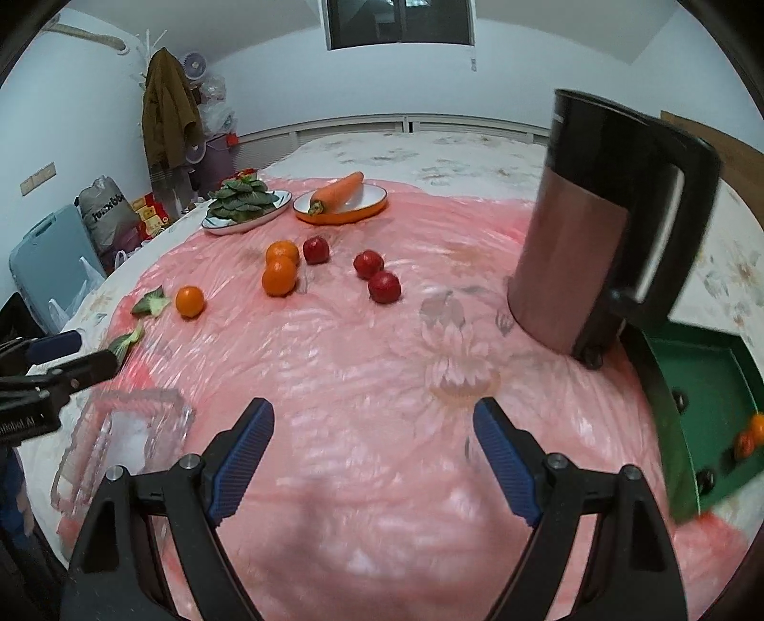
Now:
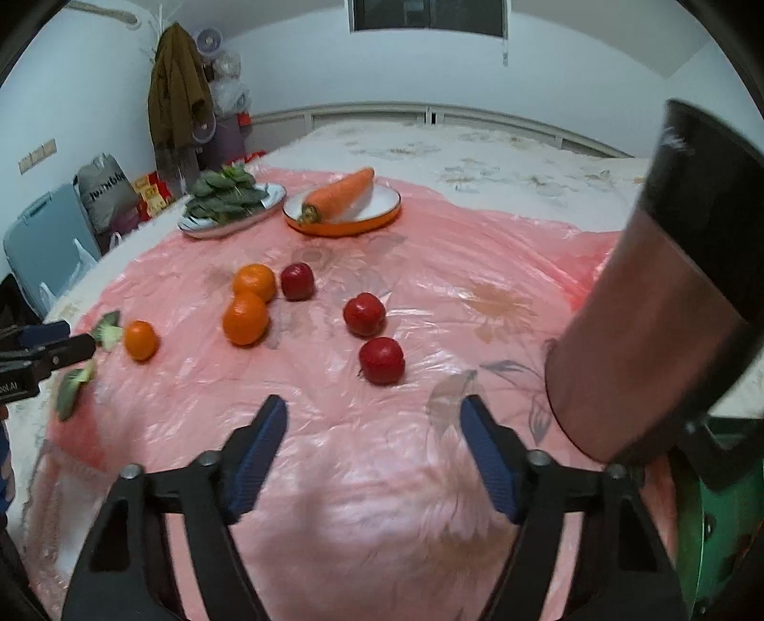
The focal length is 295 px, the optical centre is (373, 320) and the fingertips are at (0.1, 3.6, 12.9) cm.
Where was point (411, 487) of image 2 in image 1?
[413, 354]
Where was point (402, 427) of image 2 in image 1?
[403, 323]
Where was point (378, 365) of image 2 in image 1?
[383, 289]
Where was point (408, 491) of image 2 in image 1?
[411, 357]
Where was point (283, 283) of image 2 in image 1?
[305, 252]
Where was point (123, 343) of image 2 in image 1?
[173, 306]
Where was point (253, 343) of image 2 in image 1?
[286, 293]
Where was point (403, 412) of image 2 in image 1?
[403, 315]
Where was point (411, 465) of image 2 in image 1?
[412, 342]
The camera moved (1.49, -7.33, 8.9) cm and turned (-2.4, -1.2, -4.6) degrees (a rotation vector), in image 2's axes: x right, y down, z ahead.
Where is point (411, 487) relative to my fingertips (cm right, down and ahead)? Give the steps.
In image 1: (413, 354)
Lens distortion: too large to triangulate
Depth ≈ 14.7 cm
Right of the camera ≈ 2.1 cm
Down from the camera ≈ 9.4 cm
From the fingertips = (right, down, depth) - fingertips = (2.1, 9.4, 14.7) - (0.1, 3.6, 12.9) = (2.0, 5.8, 1.8) cm
Between the fingers? no
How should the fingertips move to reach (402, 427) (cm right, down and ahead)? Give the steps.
In image 1: (403, 323)
Lens distortion: small
Without the rotation = (403, 323) rotated by (2.4, 1.2, 4.6) degrees = (409, 313)
Parallax in y = 313 - 427 = -114 px
Pixels from centre = 313 - 320 = -7 px
Depth = (focal length × move down - pixels from centre × move ahead) / parallax = (295 × (-7.33) - (-7) × 8.9) / (-114) = (-2162.35 - (-62.3)) / (-114) = -2100.05 / (-114) = 18.4 cm
Right of the camera ≈ 1.9 cm
Down from the camera ≈ 7.0 cm
From the fingertips = (right, down, depth) - fingertips = (1.9, 7.0, 18.4) - (0.1, 3.6, 12.9) = (1.8, 3.4, 5.5) cm
Between the fingers? no
